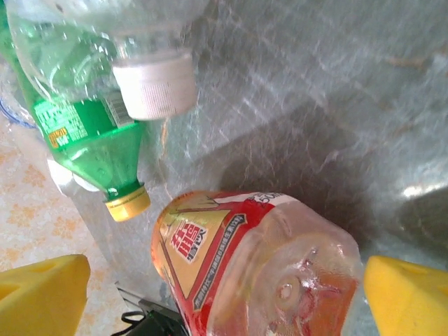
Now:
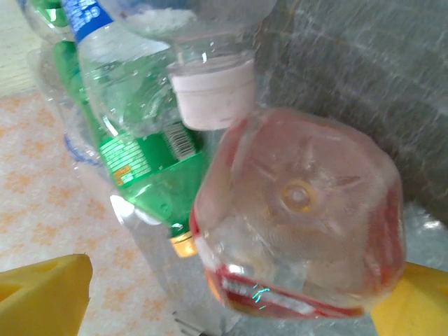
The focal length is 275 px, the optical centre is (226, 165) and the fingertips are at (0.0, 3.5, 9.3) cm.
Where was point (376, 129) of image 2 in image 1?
[277, 114]
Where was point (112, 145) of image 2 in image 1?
[47, 107]
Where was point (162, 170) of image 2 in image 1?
[100, 135]
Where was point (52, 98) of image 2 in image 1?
out of view
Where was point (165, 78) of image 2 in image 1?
[96, 45]
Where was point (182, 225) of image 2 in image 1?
[118, 190]
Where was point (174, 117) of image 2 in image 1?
[109, 85]
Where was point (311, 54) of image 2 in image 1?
[230, 41]
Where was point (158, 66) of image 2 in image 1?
[88, 32]
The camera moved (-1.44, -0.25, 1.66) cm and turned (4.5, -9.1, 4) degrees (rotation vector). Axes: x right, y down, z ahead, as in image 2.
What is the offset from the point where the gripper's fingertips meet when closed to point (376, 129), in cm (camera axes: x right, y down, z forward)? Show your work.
In image 1: (277, 114)
Lens distortion: small
Without the rotation = (277, 114) rotated by (-4.5, 9.1, -4) degrees = (320, 129)
Shift in x = 320 - 376 = -56 px
Pixels from centre = 320 - 226 = 94 px
Depth = (focal length * move right - pixels from centre * move ahead) / shift = (275 * (-1.44) - 94 * 1.66) / (-56) = (-396 - 156.04) / (-56) = -552.04 / (-56) = 9.9 cm
Right of the camera = (x - centre x) * depth / focal length = (376 - 226) * 9.9 / 275 = 5.4 cm
Down from the camera = (y - centre y) * depth / focal length = (129 - 165) * 9.9 / 275 = -1.3 cm
From the fingertips = (right, down, depth) - fingertips = (5.4, -1.3, 9.9) - (0.0, 3.5, 9.3) = (5.4, -4.8, 0.6) cm
Between the fingers? no
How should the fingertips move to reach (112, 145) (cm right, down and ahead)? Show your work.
In image 1: (47, 107)
Lens distortion: small, but the parallax is too slight for a reliable depth
Estimated depth: about 16.3 cm
Right of the camera = (x - centre x) * depth / focal length = (112 - 226) * 16.3 / 275 = -6.8 cm
Down from the camera = (y - centre y) * depth / focal length = (145 - 165) * 16.3 / 275 = -1.2 cm
From the fingertips = (right, down, depth) - fingertips = (-6.8, -1.2, 16.3) - (0.0, 3.5, 9.3) = (-6.8, -4.7, 7.0) cm
Between the fingers? no
